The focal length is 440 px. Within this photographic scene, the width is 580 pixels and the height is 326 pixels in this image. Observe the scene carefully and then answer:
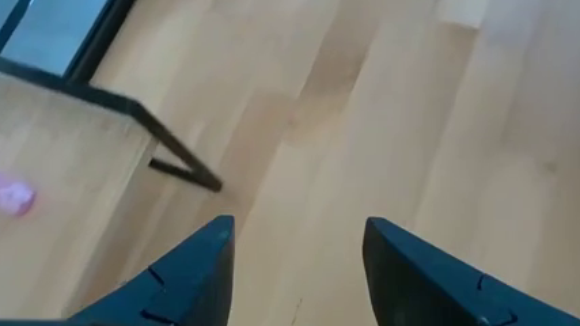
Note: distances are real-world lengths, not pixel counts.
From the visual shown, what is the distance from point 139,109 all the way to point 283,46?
0.243 meters

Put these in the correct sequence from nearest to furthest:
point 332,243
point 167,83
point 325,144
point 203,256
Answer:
point 203,256
point 332,243
point 325,144
point 167,83

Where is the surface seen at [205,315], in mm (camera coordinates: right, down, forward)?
(-15, 27, 75)

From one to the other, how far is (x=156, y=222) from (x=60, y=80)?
188 millimetres

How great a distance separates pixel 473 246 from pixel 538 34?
217 millimetres

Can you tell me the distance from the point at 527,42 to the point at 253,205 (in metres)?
0.302

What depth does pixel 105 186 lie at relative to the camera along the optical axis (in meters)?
0.279

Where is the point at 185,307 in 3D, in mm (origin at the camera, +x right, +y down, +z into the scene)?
(-16, 22, 65)

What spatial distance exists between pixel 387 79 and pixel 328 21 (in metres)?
0.095

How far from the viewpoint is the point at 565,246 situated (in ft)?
1.195

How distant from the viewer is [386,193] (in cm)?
40.0

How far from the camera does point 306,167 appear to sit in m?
0.419

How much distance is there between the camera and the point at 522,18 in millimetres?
439

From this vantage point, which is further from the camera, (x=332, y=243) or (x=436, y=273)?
(x=332, y=243)

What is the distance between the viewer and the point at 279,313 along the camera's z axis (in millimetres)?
378

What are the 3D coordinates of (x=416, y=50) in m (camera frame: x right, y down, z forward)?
(0.124, -0.111, 0.445)

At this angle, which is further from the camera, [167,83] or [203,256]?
[167,83]

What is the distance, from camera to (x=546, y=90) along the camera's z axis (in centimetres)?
41.1

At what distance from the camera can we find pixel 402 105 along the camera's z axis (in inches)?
16.80

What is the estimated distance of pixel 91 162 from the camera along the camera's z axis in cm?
28.7

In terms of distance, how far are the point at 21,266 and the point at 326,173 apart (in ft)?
0.849

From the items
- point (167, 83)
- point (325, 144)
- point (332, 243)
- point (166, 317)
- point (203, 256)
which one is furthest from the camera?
point (167, 83)

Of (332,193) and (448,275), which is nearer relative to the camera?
(448,275)
